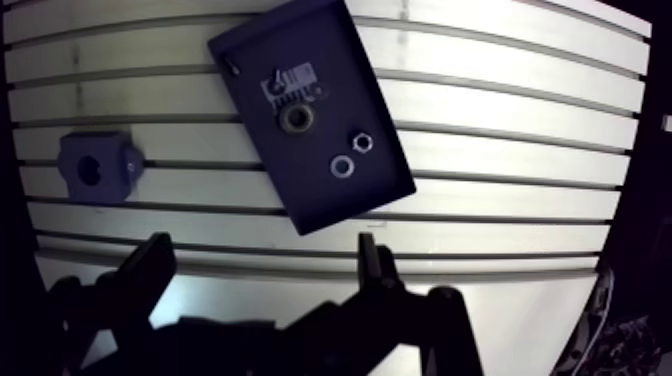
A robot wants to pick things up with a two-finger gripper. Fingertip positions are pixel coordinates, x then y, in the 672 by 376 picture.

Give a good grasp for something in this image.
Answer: [[268, 107], [325, 128]]

